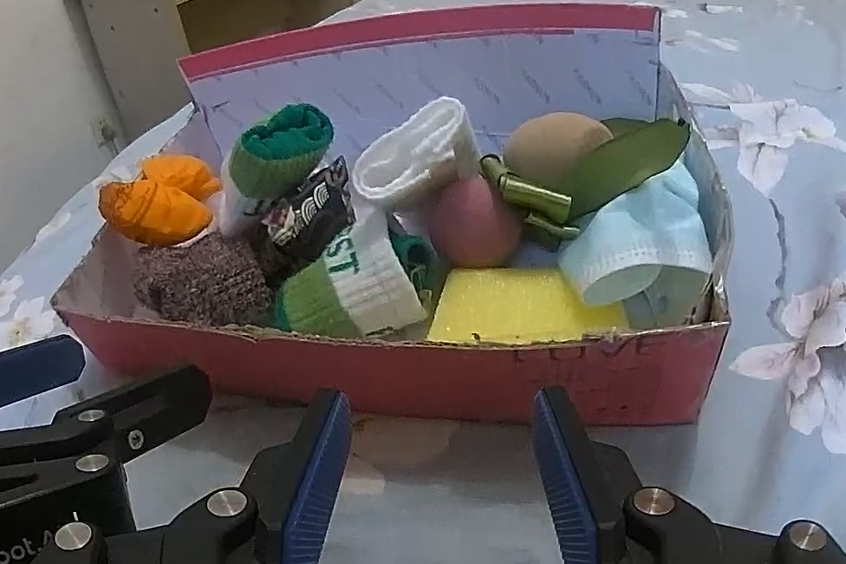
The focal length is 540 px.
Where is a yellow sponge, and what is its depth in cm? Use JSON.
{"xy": [484, 304], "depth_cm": 18.9}
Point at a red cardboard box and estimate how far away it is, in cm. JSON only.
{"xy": [513, 62], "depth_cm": 25.7}
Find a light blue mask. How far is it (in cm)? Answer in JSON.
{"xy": [648, 234], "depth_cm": 16.6}
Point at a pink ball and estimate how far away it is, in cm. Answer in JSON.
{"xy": [475, 231], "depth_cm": 20.5}
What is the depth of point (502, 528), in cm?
15.4
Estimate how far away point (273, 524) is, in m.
0.071
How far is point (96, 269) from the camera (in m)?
0.232
